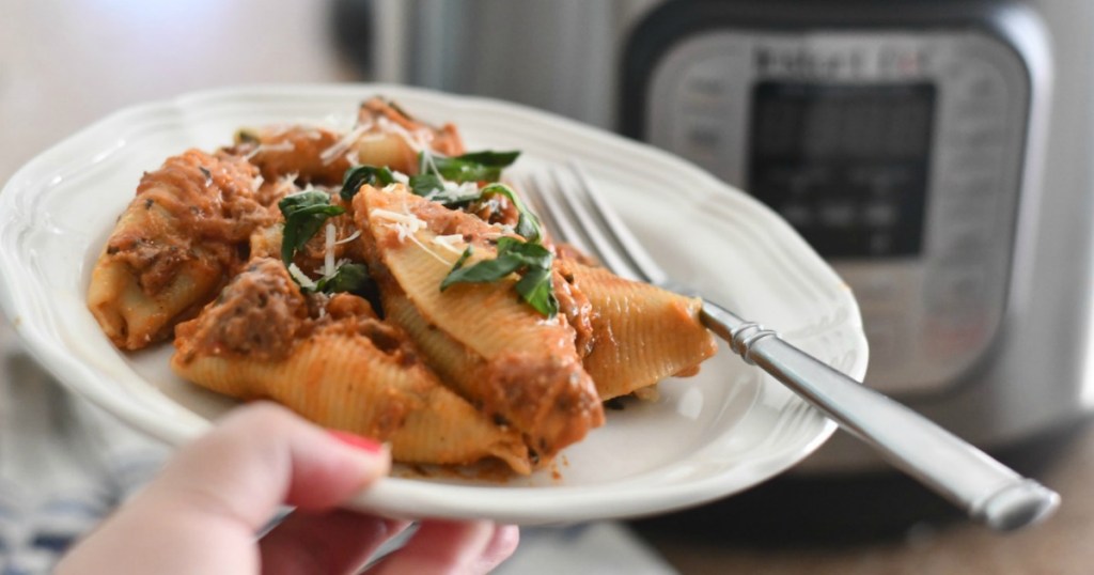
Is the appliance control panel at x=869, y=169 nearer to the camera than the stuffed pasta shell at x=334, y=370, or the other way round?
the stuffed pasta shell
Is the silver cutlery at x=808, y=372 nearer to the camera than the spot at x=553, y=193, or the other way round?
the silver cutlery at x=808, y=372
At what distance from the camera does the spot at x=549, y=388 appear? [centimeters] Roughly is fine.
46 centimeters
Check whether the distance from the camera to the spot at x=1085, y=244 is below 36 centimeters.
no
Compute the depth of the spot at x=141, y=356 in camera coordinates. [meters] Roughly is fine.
0.51 meters
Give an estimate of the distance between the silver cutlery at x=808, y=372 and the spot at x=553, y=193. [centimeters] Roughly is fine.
18 centimeters
